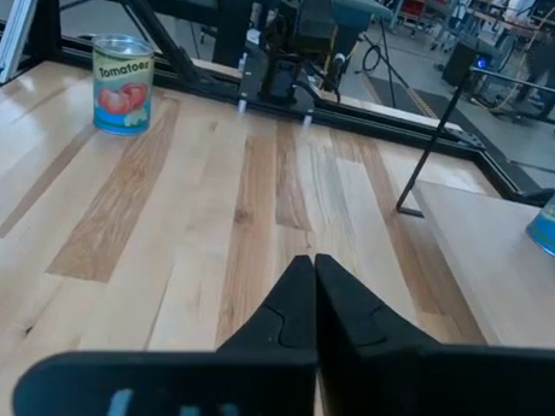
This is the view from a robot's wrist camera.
depth at pixel column 63, row 146: 42.3 centimetres
sensor-to-pixel column 453, row 205 distance: 44.6 centimetres
pixel column 307, row 85 camera range: 65.4 centimetres
pixel column 325, row 129 camera depth: 64.2 centimetres
camera-to-pixel column 506, row 236 distance: 42.0 centimetres
farther target (pixel column 520, row 374, pixel column 5, row 314): pixel column 5, row 314
